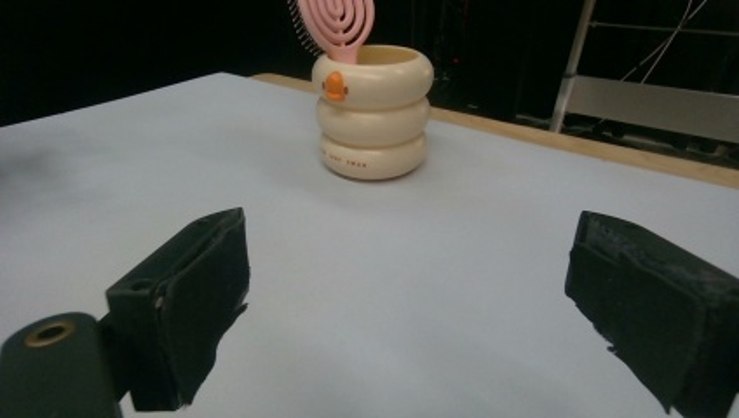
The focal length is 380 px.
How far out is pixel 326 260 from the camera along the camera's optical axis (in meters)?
0.25

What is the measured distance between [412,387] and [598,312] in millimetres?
116

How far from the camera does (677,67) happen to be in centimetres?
154.1

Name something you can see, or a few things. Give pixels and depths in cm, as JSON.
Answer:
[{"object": "holder", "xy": [373, 112], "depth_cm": 30.1}]

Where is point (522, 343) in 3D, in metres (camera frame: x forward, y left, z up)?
(0.197, -0.080, -0.071)

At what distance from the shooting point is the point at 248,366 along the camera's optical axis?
0.617 feet

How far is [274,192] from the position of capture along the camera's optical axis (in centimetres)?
32.4

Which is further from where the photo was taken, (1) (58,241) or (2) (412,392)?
(1) (58,241)

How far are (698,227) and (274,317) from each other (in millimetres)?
306

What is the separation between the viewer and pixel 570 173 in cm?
34.9

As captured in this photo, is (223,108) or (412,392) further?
(223,108)

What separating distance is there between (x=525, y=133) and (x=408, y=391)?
0.39 metres

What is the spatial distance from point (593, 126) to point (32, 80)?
6.919 feet

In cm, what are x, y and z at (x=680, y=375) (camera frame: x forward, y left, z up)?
(6.4, -5.3, -2.8)

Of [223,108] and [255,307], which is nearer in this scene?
[255,307]

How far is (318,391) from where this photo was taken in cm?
17.7

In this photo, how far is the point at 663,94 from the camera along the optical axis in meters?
1.36

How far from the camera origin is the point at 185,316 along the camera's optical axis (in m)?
0.07
